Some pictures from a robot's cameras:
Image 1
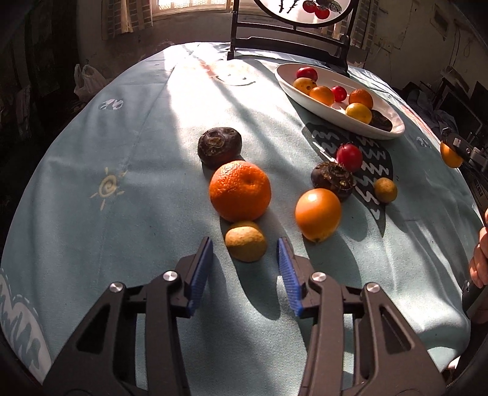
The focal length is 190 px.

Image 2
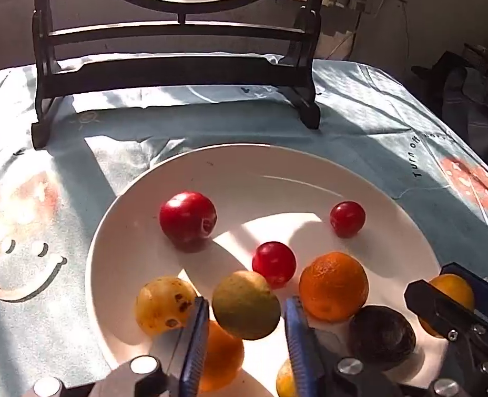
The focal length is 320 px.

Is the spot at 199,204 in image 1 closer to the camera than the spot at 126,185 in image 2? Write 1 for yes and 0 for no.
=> 1
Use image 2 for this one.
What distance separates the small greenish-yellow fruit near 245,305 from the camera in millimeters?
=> 120 mm
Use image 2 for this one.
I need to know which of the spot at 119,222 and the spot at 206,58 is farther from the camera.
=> the spot at 206,58
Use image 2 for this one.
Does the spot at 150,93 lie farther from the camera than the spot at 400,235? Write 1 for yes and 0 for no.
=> 1
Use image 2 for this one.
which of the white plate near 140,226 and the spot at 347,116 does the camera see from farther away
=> the spot at 347,116
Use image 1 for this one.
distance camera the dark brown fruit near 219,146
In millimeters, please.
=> 161 mm
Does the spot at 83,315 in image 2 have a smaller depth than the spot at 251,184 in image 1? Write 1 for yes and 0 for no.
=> 0
